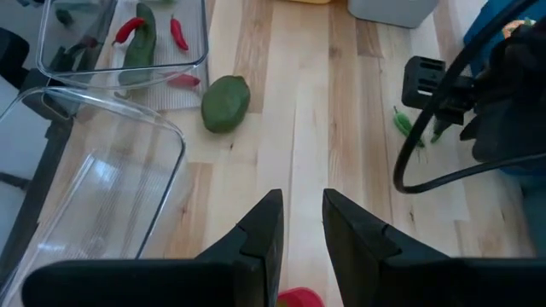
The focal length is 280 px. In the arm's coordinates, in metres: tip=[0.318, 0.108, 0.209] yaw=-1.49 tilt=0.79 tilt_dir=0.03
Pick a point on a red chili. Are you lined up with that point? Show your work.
Red chili: pixel (135, 21)
Spot straight below the gripper: (278, 254)
Offset right in the image: about -0.188 m
Offset up in the image: about 0.277 m
Image right, in the arm's axes = (cos(yaw), sin(yaw)) = (cos(-1.49), sin(-1.49)) = (0.081, -0.997)
Image up, in the arm's axes = (-sin(yaw), cos(yaw)) = (0.997, 0.081)
Move = offset right * image right + offset up * image up = -0.188 * (0.081, -0.997) + 0.277 * (0.997, 0.081) = (0.261, 0.210) m
Goal = tip + move = (0.318, 0.108) + (0.261, 0.210) = (0.579, 0.318) m
Length of the move = sqrt(0.261^2 + 0.210^2) = 0.335 m
Lined up (within 0.02 m)? 0.335 >= 0.02, so no
